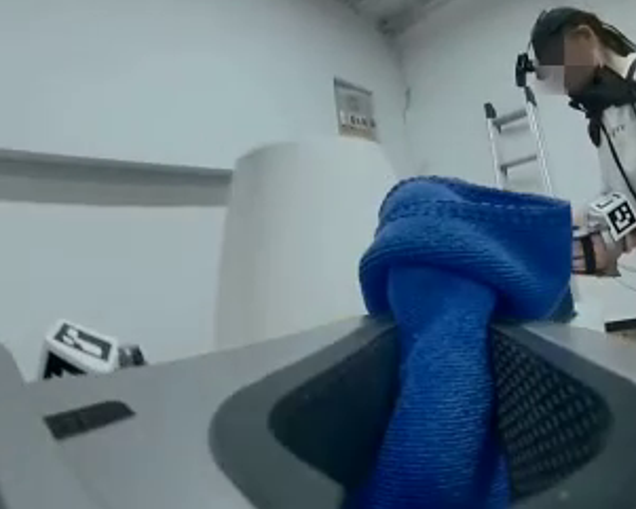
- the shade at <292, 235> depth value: 0.8 feet.
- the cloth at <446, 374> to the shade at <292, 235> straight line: 0.5 feet.
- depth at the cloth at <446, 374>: 0.3 feet.
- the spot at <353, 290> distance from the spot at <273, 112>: 6.1 feet.
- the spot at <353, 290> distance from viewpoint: 0.7 feet.
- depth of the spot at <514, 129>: 6.5 feet.
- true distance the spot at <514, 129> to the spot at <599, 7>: 4.0 feet.
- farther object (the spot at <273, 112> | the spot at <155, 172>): The spot at <273, 112>.
